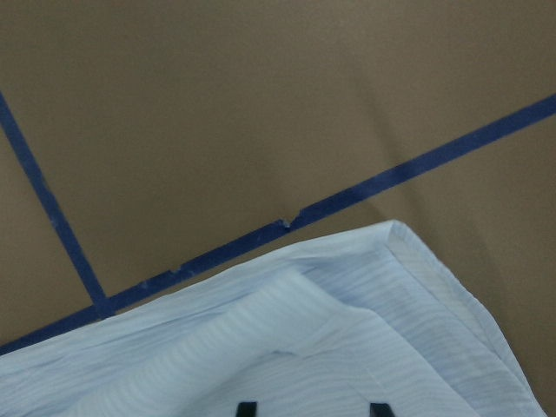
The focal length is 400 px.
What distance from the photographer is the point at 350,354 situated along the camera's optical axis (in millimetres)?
231

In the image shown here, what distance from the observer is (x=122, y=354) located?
0.24m

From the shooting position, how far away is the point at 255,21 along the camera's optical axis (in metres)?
0.22

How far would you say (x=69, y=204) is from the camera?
0.774 feet

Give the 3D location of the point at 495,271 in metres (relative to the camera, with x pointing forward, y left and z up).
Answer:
(0.219, -0.118, -0.035)

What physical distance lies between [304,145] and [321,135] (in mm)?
11

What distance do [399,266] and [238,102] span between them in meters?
0.13

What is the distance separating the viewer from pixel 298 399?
23.2cm

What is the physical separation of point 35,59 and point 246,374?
221mm

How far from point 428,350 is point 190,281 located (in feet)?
0.46

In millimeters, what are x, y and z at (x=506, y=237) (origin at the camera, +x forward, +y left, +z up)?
(217, -123, -16)

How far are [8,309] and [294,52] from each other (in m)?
0.23

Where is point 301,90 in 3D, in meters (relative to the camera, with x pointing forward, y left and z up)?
(0.219, -0.012, 0.063)

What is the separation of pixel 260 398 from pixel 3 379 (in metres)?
0.16

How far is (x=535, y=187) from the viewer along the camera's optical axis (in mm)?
213

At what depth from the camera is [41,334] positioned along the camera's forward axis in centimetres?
24.5

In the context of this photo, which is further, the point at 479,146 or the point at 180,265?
the point at 180,265

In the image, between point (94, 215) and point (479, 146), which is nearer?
point (479, 146)

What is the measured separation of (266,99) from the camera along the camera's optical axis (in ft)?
0.73

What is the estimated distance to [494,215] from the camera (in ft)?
0.71
